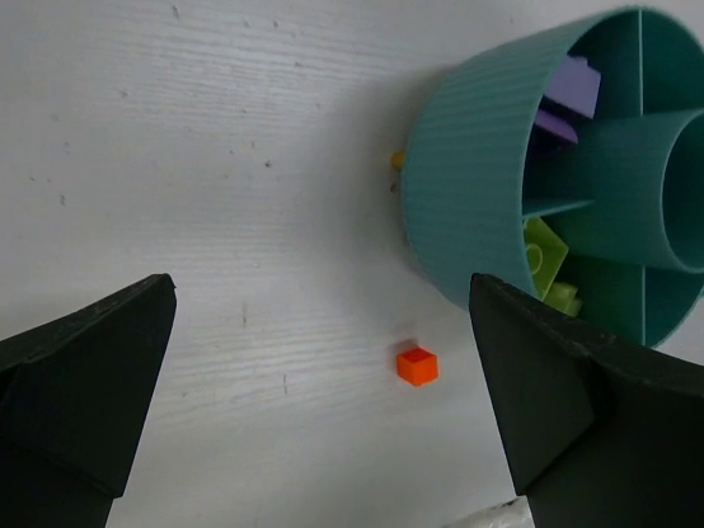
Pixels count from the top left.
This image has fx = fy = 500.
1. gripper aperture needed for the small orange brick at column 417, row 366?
Roughly 22 mm
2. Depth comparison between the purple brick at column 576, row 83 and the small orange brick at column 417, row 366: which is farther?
The small orange brick
